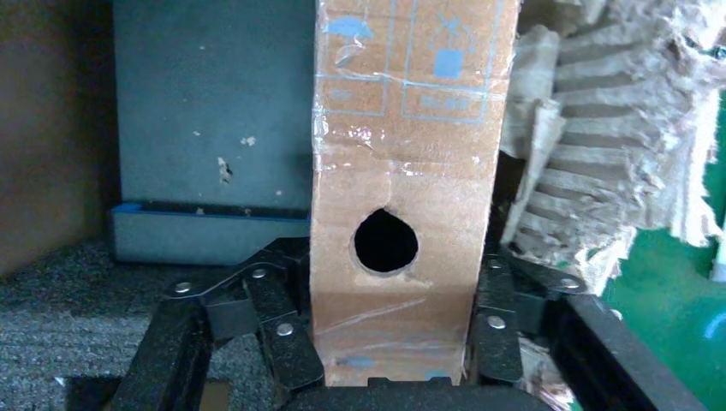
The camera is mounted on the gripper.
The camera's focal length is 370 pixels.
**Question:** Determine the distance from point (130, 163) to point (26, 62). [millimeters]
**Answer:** 84 mm

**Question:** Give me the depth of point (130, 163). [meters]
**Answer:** 0.275 m, roughly.

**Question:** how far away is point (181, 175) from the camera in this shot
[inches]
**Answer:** 10.9 in.

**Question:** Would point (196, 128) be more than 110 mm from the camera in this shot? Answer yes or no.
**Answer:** Yes.

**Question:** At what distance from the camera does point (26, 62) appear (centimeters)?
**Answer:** I'd say 24.0 cm.

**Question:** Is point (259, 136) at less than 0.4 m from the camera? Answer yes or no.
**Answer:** Yes.

